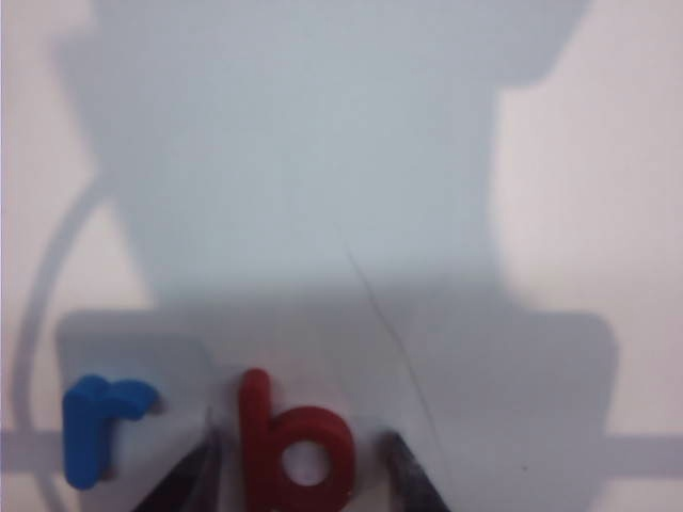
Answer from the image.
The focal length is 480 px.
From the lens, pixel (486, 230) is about nine centimetres away.
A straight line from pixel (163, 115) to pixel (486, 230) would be six centimetres long.
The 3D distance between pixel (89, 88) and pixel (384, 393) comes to eight centimetres.
